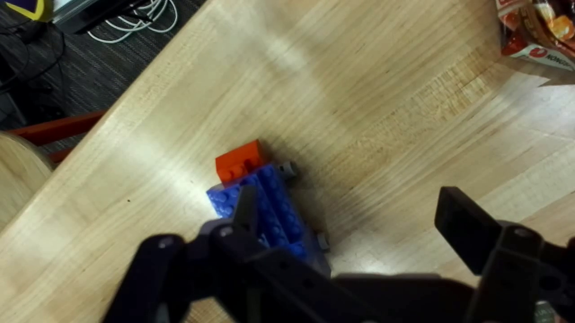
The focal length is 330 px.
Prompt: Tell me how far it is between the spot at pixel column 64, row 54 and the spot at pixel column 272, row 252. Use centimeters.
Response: 160.2 centimeters

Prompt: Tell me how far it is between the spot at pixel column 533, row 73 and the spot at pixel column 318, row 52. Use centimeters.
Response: 12.1 centimeters

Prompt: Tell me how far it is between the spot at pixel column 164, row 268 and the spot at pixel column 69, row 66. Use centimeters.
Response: 157.8 centimeters

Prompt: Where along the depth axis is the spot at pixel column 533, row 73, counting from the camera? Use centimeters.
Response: 18.4 centimeters

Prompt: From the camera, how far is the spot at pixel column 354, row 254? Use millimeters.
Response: 232 millimeters

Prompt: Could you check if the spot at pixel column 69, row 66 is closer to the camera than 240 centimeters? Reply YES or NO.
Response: YES

